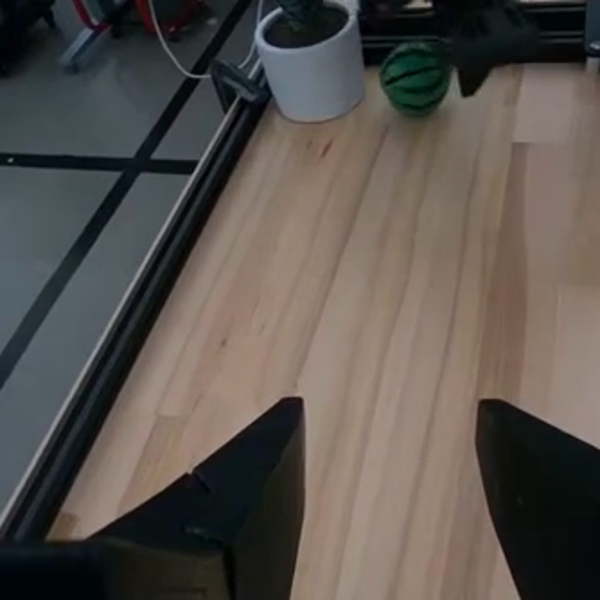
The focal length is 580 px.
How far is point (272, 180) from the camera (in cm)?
52.6
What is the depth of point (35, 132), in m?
2.270
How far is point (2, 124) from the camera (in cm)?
233.8
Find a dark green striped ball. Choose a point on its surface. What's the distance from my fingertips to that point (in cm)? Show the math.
Where the fingertips would meet: at (395, 430), depth ~ 11.0 cm
Dark green striped ball: at (417, 79), depth ~ 50.5 cm
Ahead = object depth - fingertip depth = 50.5 - 11.0 = 39.5 cm
Right of the fingertips ~ 5.6 cm
Down from the fingertips ~ -23.6 cm
Total distance = sqrt(ahead**2 + right**2 + down**2) = sqrt(39.5**2 + 5.6**2 + (-23.6)**2) = 46.4 cm
